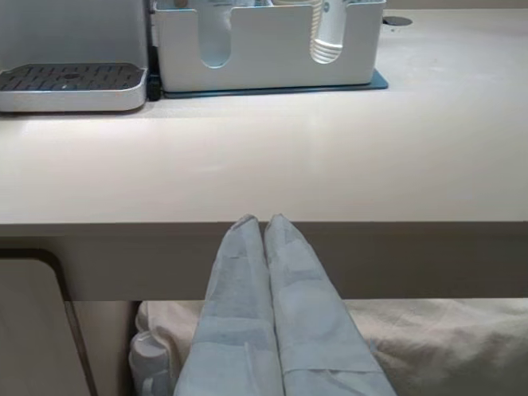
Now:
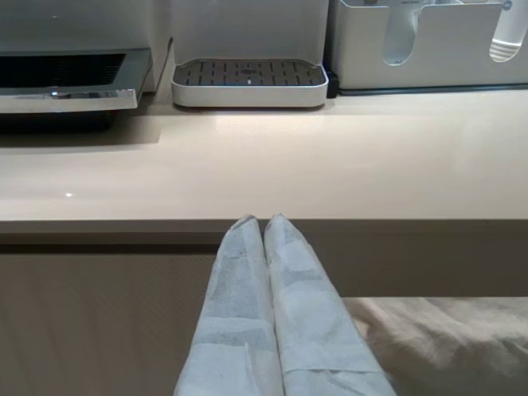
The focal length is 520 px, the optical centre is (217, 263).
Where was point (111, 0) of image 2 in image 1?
out of view
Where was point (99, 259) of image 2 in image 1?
out of view
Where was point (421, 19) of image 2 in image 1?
[234, 22]
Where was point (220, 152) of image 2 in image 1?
[10, 157]
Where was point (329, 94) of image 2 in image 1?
[149, 97]
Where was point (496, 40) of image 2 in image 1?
[320, 41]
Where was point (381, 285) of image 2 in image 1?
[156, 289]
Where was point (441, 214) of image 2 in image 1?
[191, 218]
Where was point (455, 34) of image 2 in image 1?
[271, 37]
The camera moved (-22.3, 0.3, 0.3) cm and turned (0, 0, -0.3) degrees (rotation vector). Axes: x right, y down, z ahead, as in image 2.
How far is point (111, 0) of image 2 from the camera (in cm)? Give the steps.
Same point in image 1: out of view, so can't triangulate
Depth by eye ≈ 58.6 cm
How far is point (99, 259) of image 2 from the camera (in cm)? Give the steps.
Same point in image 1: out of view, so can't triangulate
Depth by eye ≈ 47.7 cm
